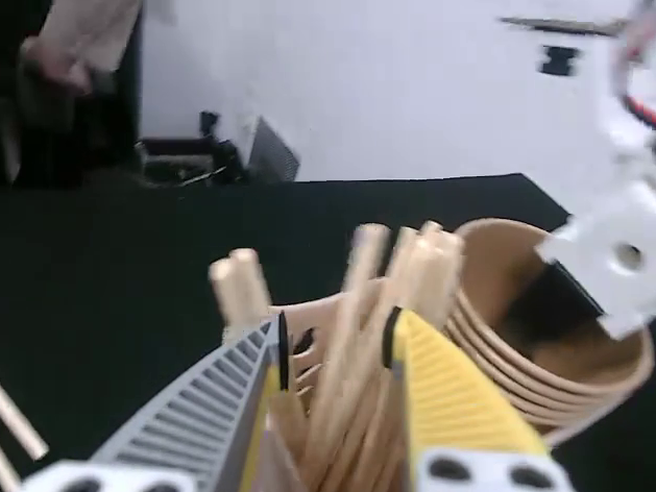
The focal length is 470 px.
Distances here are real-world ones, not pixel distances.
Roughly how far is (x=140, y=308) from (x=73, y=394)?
0.078m

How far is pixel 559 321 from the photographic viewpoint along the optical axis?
20.6 cm

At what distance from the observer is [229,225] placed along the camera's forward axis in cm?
44.8

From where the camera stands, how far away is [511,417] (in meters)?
0.087

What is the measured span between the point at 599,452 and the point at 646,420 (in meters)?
0.075

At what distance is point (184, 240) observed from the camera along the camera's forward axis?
41.5cm

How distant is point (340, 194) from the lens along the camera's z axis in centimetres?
54.9

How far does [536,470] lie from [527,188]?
698 millimetres

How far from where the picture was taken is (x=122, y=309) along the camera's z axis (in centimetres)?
34.2

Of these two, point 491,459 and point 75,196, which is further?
point 75,196

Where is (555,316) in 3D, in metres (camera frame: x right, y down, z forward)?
(0.097, 0.030, 0.206)

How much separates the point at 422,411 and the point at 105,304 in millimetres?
309

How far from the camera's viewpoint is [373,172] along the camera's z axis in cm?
125.5

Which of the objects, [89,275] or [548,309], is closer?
[548,309]

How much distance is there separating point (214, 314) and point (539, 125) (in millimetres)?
743

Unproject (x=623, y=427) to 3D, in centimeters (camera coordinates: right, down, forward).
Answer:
(24.3, 15.0, 39.8)

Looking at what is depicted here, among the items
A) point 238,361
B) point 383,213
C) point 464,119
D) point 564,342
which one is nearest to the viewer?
point 238,361

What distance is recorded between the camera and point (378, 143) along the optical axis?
3.986 feet

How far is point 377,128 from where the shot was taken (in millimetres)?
1206

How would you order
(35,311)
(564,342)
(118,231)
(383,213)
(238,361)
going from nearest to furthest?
1. (238,361)
2. (564,342)
3. (35,311)
4. (118,231)
5. (383,213)

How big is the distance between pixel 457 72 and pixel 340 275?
0.704m

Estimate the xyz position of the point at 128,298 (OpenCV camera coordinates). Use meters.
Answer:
(-0.149, 0.039, 0.351)

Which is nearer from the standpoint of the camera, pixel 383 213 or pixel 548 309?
pixel 548 309
